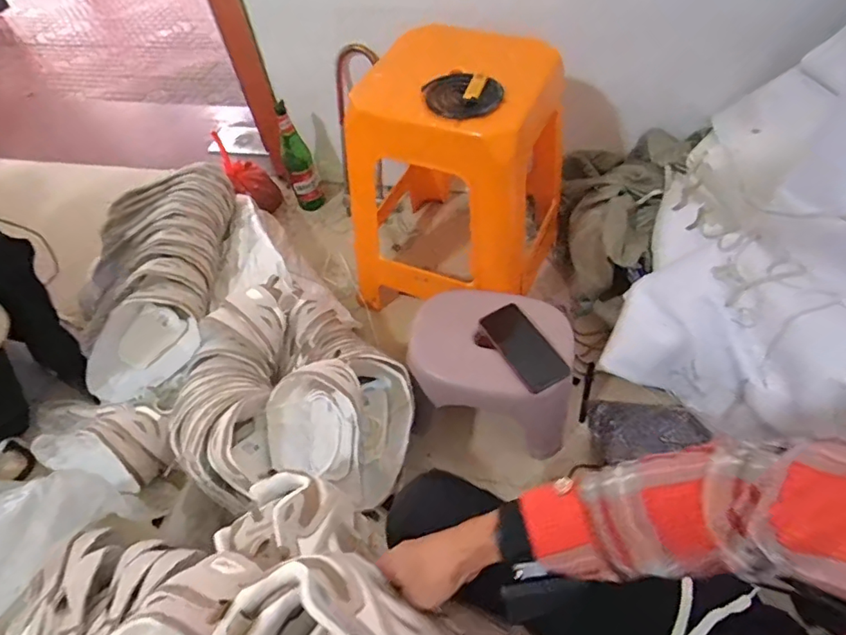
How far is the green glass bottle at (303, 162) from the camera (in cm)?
127.2
